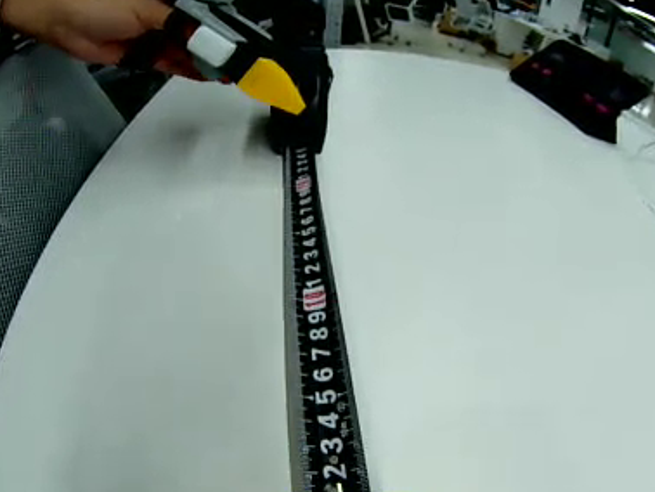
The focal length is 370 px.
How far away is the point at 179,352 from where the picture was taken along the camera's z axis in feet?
0.50

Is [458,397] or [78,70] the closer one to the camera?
[458,397]

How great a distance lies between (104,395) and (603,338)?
26.1cm

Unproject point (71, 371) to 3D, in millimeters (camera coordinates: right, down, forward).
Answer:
(-129, 55, 143)

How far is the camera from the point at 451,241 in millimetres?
206

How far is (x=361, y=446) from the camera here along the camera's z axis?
0.12 metres

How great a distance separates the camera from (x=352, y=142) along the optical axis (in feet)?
0.98

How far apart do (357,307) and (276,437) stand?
7.2 cm

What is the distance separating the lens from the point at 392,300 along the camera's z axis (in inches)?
6.88

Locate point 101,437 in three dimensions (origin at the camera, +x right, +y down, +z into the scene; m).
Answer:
(-0.101, 0.077, 0.122)

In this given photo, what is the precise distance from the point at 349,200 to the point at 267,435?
6.07 inches

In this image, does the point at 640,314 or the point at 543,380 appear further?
the point at 640,314

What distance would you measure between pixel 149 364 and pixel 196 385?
0.088 feet

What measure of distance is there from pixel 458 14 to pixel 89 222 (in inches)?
194.36

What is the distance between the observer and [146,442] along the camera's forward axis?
12.3 cm

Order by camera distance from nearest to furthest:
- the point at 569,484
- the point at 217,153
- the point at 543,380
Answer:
1. the point at 569,484
2. the point at 543,380
3. the point at 217,153

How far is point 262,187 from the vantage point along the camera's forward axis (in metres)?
0.26

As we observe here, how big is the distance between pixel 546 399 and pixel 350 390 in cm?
9.3

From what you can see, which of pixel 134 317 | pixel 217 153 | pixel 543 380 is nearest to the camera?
pixel 543 380

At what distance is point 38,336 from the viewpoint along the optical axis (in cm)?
15.6

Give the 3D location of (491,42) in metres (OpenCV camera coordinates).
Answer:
(1.856, -2.528, 3.594)

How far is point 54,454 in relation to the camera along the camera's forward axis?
4.43 inches

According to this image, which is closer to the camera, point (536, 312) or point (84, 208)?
point (536, 312)
